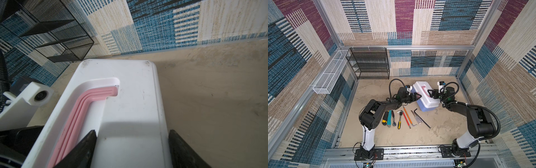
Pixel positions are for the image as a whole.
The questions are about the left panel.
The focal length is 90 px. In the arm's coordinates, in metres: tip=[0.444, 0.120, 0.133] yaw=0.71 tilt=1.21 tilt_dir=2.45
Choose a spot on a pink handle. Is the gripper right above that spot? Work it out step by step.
Pink handle: at (81, 110)
Going straight down, the gripper lands at: (131, 136)
Gap right in the image ≈ -0.075 m
Gap up in the image ≈ 0.037 m
Image right, in the arm's axes = (cos(yaw), sin(yaw)) = (cos(0.71), sin(0.71)) = (0.758, 0.652)
Image up, in the arm's axes = (-sin(yaw), cos(yaw)) = (-0.652, 0.758)
Move = gap right · image right + gap up · image up = -0.075 · (0.758, 0.652) + 0.037 · (-0.652, 0.758) = (-0.081, -0.021) m
New position = tip + move = (0.444, 0.120) + (-0.081, -0.021) = (0.363, 0.099) m
Distance to move = √((-0.081)² + (-0.021)²) = 0.084 m
Lined up (within 0.02 m)? 0.084 ≥ 0.02, so no
